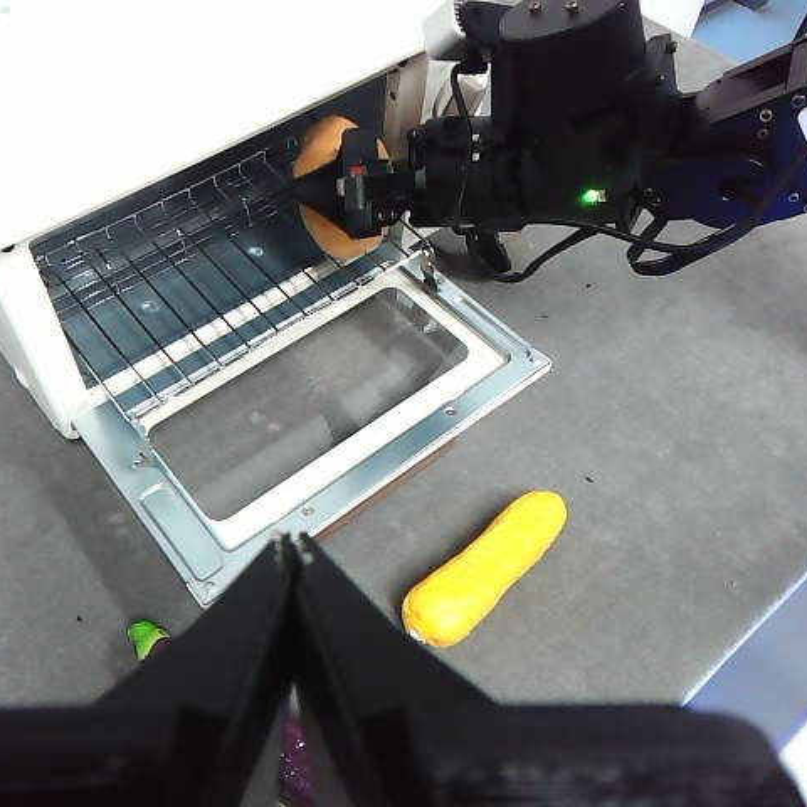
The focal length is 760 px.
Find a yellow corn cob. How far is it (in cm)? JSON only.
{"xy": [444, 606], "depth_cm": 43.9}
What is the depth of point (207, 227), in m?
0.631
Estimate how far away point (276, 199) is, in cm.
64.7
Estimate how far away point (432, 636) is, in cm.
43.8
